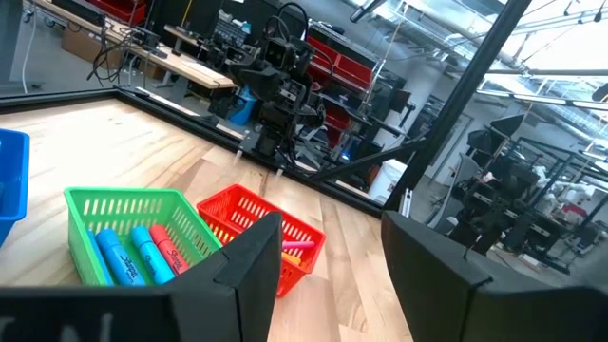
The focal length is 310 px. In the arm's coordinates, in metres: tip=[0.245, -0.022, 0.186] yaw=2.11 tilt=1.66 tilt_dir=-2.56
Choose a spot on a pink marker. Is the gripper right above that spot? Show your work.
Pink marker: pixel (290, 245)
Spot straight below the gripper: below the picture
Gap right in the picture ≈ 0.045 m
Gap up in the picture ≈ 0.289 m
Picture right, in the arm's axes = (cos(yaw), sin(yaw)) = (cos(2.11), sin(2.11)) = (-0.513, 0.858)
Picture up, in the arm's axes = (-sin(yaw), cos(yaw)) = (-0.858, -0.513)
Move = gap right × picture right + gap up × picture up = 0.045 × (-0.513, 0.858) + 0.289 × (-0.858, -0.513) = (-0.271, -0.110) m
Target = tip + move = (0.245, -0.022) + (-0.271, -0.110) = (-0.026, -0.132) m
Length of the move = √((-0.271)² + (-0.110)²) = 0.292 m
Lined up (within 0.02 m)? 0.292 ≥ 0.02, so no
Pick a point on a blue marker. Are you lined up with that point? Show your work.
Blue marker: pixel (159, 269)
Spot straight below the gripper: below the picture
Gap right in the picture ≈ -0.079 m
Gap up in the picture ≈ 0.158 m
Picture right, in the arm's axes = (cos(yaw), sin(yaw)) = (cos(2.11), sin(2.11)) = (-0.513, 0.858)
Picture up, in the arm's axes = (-sin(yaw), cos(yaw)) = (-0.858, -0.513)
Move = gap right × picture right + gap up × picture up = -0.079 × (-0.513, 0.858) + 0.158 × (-0.858, -0.513) = (-0.095, -0.149) m
Target = tip + move = (0.245, -0.022) + (-0.095, -0.149) = (0.150, -0.171) m
Length of the move = √((-0.095)² + (-0.149)²) = 0.177 m
Lined up (within 0.02 m)? 0.177 ≥ 0.02, so no
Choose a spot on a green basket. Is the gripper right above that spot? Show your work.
Green basket: pixel (106, 208)
Spot straight below the gripper: below the picture
Gap right in the picture ≈ -0.156 m
Gap up in the picture ≈ 0.185 m
Picture right, in the arm's axes = (cos(yaw), sin(yaw)) = (cos(2.11), sin(2.11)) = (-0.513, 0.858)
Picture up, in the arm's axes = (-sin(yaw), cos(yaw)) = (-0.858, -0.513)
Move = gap right × picture right + gap up × picture up = -0.156 × (-0.513, 0.858) + 0.185 × (-0.858, -0.513) = (-0.079, -0.229) m
Target = tip + move = (0.245, -0.022) + (-0.079, -0.229) = (0.166, -0.251) m
Length of the move = √((-0.079)² + (-0.229)²) = 0.242 m
Lined up (within 0.02 m)? 0.242 ≥ 0.02, so no
